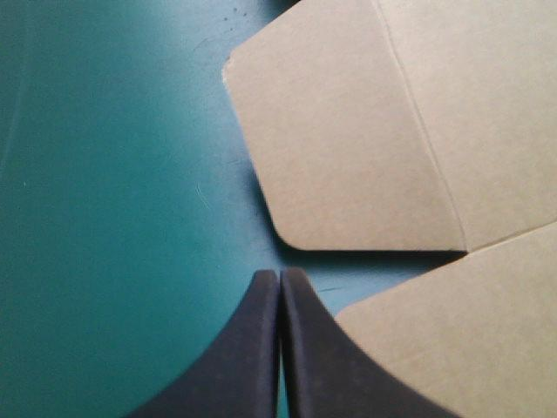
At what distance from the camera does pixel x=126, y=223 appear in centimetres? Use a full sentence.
Relative to the camera, pixel x=126, y=223 sits at a depth of 26.2 cm.
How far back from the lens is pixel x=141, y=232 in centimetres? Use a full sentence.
From the lens, pixel x=141, y=232 is about 25.9 cm away.
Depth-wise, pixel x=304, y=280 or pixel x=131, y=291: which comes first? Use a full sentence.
From the camera's viewpoint, the closer of pixel x=304, y=280 and pixel x=131, y=291 is pixel x=304, y=280.
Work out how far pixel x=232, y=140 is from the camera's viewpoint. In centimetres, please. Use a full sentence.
In camera coordinates, pixel x=232, y=140 has a depth of 28.0 cm.
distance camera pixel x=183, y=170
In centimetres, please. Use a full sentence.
Pixel x=183, y=170 lies at roughly 27.3 cm from the camera.
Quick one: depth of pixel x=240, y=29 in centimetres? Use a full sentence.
Pixel x=240, y=29 is at a depth of 30.9 cm.
